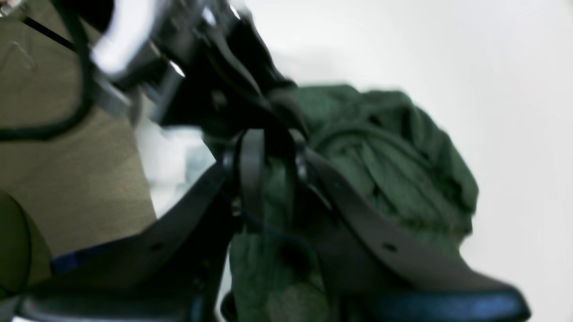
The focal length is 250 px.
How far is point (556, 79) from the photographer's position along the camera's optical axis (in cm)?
19.7

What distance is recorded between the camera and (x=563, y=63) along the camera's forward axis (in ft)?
0.65

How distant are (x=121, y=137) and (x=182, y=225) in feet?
3.73

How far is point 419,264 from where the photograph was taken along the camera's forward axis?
51 millimetres

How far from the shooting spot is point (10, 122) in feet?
3.43

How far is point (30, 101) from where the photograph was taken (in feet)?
3.42

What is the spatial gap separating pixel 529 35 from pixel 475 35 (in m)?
0.04

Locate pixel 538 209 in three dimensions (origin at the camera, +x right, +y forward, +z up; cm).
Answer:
(19.9, 18.9, -3.7)

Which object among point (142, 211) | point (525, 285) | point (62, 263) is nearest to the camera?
point (525, 285)

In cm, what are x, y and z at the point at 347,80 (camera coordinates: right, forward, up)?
(5.4, 21.7, 7.1)

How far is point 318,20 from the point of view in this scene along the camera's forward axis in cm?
22.3

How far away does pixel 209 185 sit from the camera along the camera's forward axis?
8.4 centimetres

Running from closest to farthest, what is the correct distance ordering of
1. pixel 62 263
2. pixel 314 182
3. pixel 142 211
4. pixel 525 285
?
pixel 314 182
pixel 525 285
pixel 62 263
pixel 142 211

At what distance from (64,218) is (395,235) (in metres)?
1.33

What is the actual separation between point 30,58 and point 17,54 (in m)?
0.08

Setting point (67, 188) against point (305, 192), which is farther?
point (67, 188)

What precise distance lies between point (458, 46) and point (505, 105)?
0.205ft

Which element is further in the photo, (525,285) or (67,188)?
(67,188)

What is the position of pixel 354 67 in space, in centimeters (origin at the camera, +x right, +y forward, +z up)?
(6.1, 21.6, 8.3)

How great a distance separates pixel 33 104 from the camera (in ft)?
3.41

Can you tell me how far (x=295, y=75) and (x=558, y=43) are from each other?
0.22 meters

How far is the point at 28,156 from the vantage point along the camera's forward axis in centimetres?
102.6

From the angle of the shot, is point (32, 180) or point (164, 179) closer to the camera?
point (164, 179)
